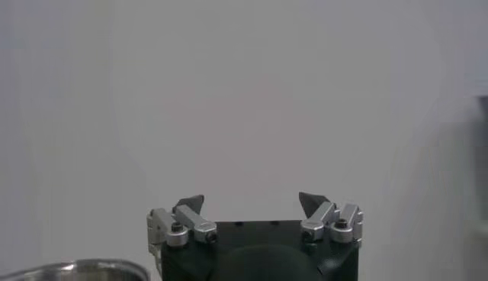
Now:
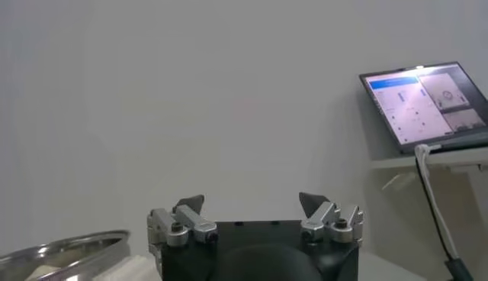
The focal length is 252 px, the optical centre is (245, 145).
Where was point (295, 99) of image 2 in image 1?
[376, 124]
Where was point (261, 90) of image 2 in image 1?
[332, 109]
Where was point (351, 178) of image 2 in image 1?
[444, 236]
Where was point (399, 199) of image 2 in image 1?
out of view
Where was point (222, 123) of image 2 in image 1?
[280, 145]
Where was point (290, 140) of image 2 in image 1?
[363, 176]
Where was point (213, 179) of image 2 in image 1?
[262, 209]
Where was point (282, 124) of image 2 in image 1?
[355, 154]
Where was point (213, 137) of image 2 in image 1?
[268, 161]
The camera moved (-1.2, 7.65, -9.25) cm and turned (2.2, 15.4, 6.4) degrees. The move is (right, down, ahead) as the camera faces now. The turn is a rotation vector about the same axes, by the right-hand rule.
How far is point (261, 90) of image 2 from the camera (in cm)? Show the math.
Match in image 1: (332, 109)
Lens distortion: small
Without the rotation = (332, 109) rotated by (-2.2, -15.4, -6.4) degrees = (257, 115)
Parallax in y = 115 - 90 = 25 px
Pixels from centre = 115 - 145 = -30 px
Depth = (focal length * move down - pixels from centre * move ahead) / parallax = (252 * 7.65 - (-30) * (-9.25)) / 25 = (1927.8 - 277.5) / 25 = 1650.3 / 25 = 66.0 cm
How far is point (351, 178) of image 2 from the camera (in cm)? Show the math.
Match in image 1: (444, 236)
Lens distortion: small
Without the rotation = (444, 236) rotated by (-2.2, -15.4, -6.4) degrees = (361, 216)
Parallax in y = 216 - 178 = 38 px
Pixels from centre = 216 - 145 = 71 px
Depth = (focal length * move down - pixels from centre * move ahead) / parallax = (252 * 7.65 - 71 * (-9.25)) / 38 = (1927.8 - (-656.75)) / 38 = 2584.55 / 38 = 68.0 cm
